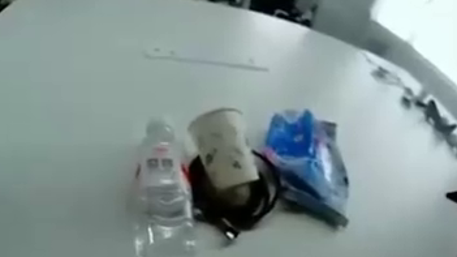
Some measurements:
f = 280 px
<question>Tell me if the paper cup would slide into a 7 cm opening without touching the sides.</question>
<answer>Yes</answer>
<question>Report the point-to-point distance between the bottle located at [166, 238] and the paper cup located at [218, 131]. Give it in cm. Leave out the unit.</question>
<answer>12.3</answer>
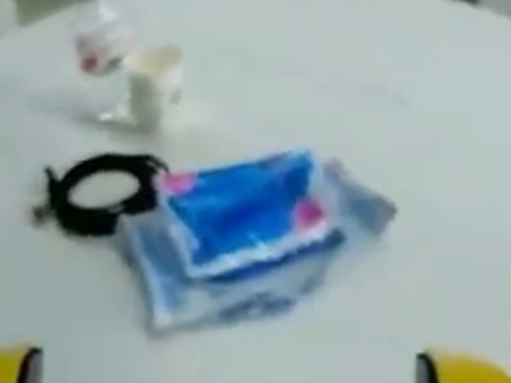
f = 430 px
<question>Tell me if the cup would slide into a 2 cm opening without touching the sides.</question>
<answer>No</answer>
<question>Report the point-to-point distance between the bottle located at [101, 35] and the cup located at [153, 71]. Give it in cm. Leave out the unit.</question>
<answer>7.0</answer>
